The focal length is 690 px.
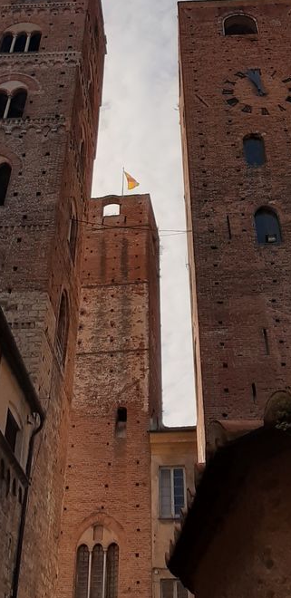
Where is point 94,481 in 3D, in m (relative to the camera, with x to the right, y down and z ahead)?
(-1.65, 5.93, 23.57)

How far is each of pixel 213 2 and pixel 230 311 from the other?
1226 cm

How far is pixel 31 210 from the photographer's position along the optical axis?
1804cm

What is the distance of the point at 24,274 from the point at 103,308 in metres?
12.4

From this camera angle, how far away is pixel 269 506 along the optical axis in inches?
178

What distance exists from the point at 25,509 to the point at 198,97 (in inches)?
440

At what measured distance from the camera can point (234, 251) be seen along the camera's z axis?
15.4 meters

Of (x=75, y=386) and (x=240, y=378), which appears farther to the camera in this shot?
(x=75, y=386)

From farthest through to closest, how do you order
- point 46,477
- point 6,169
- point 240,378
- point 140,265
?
point 140,265, point 6,169, point 46,477, point 240,378

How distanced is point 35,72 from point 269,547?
2037 centimetres

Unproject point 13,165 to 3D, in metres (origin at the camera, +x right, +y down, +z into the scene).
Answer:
(-3.73, -3.78, 19.35)

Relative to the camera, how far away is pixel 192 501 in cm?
542

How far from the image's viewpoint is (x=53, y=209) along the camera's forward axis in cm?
1804

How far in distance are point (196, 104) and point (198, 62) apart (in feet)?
6.30

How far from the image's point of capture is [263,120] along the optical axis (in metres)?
17.7

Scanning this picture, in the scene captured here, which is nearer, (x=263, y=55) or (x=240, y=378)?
(x=240, y=378)

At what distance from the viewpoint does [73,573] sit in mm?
21807

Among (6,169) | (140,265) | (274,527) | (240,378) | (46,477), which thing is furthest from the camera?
(140,265)

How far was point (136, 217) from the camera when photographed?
32.4 metres

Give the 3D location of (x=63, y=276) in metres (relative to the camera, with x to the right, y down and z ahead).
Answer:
(-2.18, -0.62, 18.63)

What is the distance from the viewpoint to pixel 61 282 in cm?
1822

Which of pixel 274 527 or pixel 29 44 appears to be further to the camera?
pixel 29 44

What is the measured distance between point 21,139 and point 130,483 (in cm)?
1154
